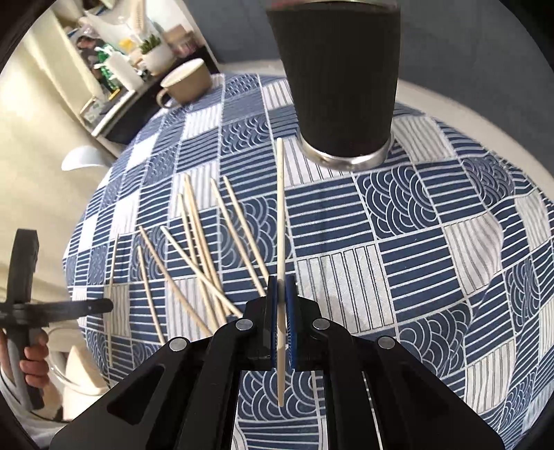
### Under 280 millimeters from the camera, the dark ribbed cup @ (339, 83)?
yes

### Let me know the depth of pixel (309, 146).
21.9 centimeters

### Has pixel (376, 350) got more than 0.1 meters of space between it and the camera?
no

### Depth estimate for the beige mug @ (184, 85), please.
31.2 centimeters

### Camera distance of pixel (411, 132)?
20.6 centimeters

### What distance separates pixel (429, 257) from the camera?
15.5 centimeters

